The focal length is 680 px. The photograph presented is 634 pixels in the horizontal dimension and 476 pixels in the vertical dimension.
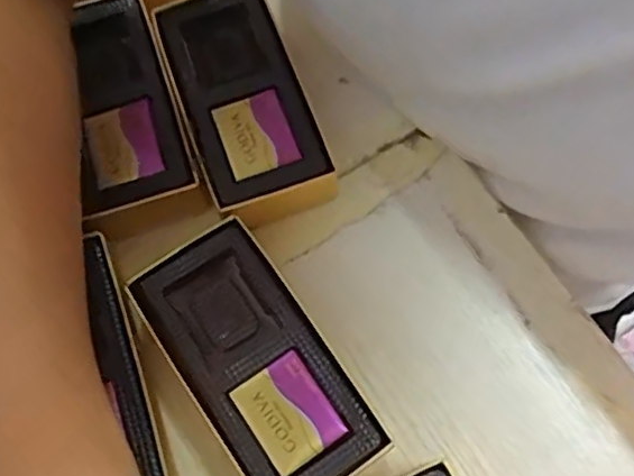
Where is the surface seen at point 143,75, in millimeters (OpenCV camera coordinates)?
(-83, -77, 322)

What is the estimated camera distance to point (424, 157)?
33.8cm

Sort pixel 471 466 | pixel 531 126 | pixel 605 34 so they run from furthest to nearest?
pixel 471 466 > pixel 531 126 > pixel 605 34

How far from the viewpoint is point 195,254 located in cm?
28.8

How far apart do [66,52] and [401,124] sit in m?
0.16

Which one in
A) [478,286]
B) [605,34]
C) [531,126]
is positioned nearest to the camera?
[605,34]

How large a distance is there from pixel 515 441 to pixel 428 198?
11.6 centimetres

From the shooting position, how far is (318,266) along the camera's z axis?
31.8cm

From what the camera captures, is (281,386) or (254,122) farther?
(254,122)

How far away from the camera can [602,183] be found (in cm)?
25.8

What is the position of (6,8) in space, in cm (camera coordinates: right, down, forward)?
(-11.7, -8.6, 25.2)

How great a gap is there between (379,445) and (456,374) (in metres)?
0.06

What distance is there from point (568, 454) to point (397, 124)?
169 mm

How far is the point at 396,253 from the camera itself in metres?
0.32

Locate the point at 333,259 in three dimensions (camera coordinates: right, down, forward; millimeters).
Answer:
(8, 10, 320)

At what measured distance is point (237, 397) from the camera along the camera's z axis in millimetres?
267

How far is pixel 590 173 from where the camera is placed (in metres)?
0.26

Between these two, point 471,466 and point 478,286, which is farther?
point 478,286

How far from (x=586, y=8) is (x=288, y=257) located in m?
0.16

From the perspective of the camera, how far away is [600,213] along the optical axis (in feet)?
0.90

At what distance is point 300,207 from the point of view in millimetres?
330

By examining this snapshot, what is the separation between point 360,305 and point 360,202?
0.05m

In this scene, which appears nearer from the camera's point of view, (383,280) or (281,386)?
(281,386)
